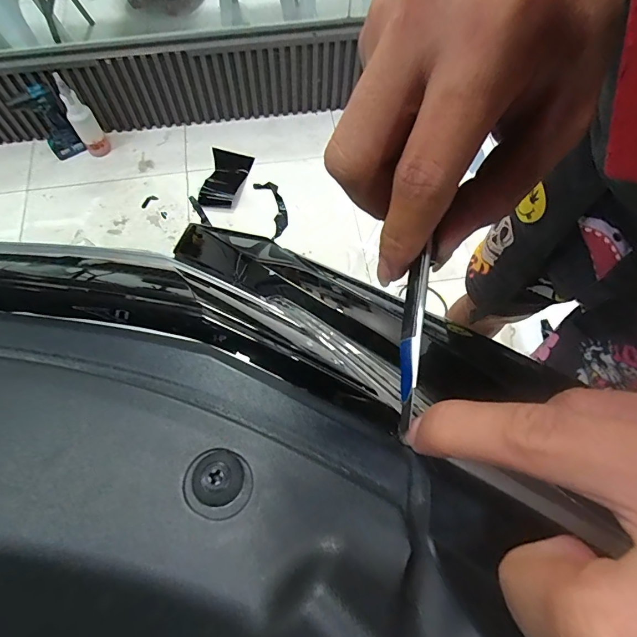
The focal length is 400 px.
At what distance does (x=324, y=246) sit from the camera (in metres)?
1.407

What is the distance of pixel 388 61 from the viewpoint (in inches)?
5.03

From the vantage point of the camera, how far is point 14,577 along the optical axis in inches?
4.98

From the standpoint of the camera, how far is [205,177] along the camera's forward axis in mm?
1517

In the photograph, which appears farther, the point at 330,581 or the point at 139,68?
the point at 139,68

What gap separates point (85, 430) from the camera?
0.464ft

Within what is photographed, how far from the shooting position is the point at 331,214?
147.0cm

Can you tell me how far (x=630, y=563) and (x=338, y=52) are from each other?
67.54 inches

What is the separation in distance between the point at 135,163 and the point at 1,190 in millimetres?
492

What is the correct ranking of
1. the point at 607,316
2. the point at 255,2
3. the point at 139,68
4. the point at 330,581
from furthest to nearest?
the point at 255,2
the point at 139,68
the point at 607,316
the point at 330,581

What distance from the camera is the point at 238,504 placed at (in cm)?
12.7

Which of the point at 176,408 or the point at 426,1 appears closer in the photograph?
the point at 426,1

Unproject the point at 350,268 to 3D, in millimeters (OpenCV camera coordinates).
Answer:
(108, -173, 1402)

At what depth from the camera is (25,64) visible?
1.304 metres

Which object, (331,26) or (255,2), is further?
(255,2)

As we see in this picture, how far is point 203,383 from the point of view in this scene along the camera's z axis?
154 mm

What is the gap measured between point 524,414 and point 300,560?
7.7cm

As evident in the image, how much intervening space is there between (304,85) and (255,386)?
166.4 cm

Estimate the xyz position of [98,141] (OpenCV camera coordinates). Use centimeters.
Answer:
(-85.4, -68.3, 154.2)

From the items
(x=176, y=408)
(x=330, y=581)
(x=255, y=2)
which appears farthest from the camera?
(x=255, y=2)

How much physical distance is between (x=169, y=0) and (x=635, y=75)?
2.275m

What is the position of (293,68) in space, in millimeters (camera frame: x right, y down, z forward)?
(-95, -903, 1480)

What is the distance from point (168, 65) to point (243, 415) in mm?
1639
